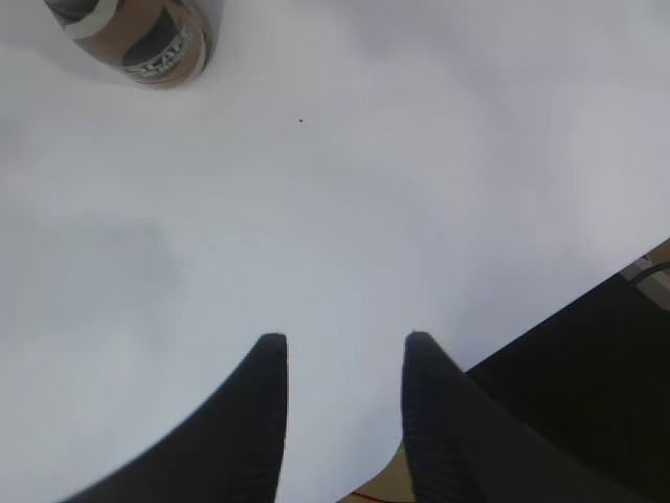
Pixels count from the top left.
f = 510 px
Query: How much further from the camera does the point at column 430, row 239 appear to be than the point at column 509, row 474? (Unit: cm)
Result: 26.2 centimeters.
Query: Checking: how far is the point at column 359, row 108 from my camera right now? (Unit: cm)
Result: 32.1 centimeters.
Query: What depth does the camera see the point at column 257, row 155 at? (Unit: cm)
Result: 32.3 centimeters.
